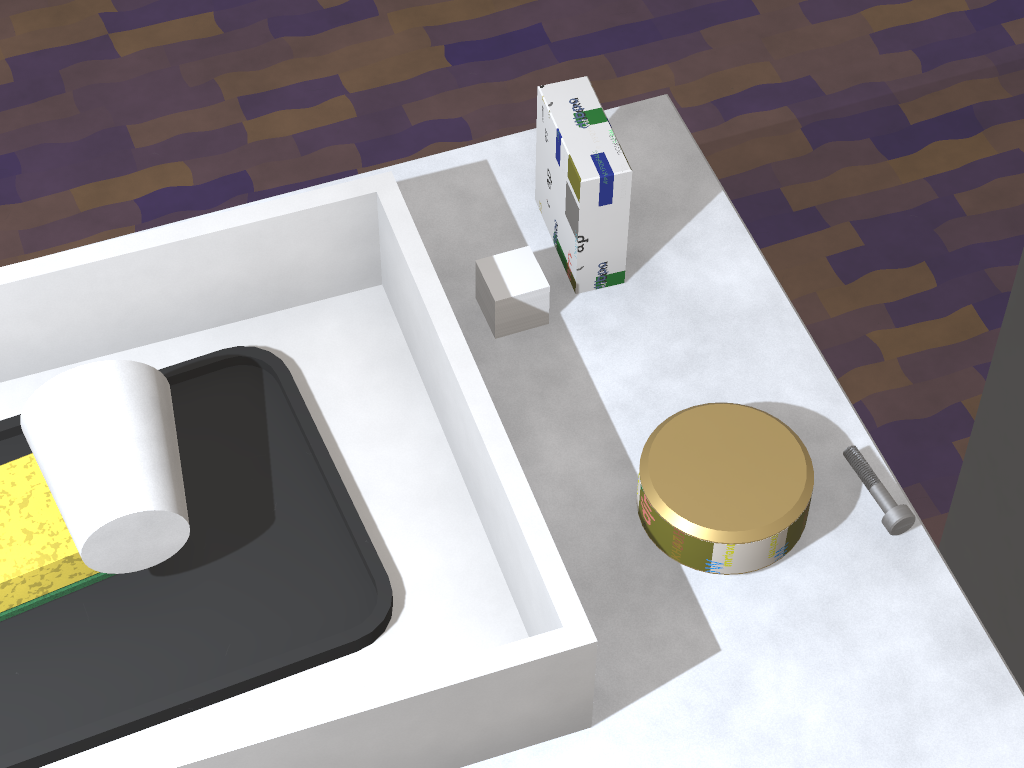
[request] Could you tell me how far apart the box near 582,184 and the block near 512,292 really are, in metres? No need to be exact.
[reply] Around 0.07 m
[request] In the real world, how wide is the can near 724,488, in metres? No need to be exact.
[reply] Around 0.08 m
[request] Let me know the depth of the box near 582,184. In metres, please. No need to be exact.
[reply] Around 1.11 m
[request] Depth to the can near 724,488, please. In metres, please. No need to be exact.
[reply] Around 1.05 m
